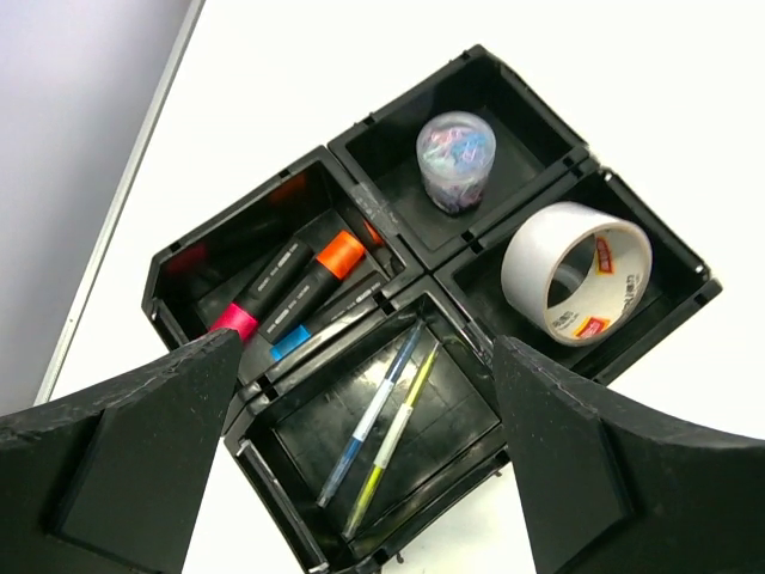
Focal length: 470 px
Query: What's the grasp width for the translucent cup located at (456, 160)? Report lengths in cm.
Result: Roughly 5.7 cm.
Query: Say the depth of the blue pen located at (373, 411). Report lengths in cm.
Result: Looks like 35.0 cm.
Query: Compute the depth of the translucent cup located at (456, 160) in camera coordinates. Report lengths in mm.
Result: Around 356 mm.
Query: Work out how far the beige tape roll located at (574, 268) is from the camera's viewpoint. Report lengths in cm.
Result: Roughly 36.2 cm.
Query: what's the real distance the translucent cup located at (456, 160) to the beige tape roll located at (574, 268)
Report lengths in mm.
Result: Best guess: 124 mm.
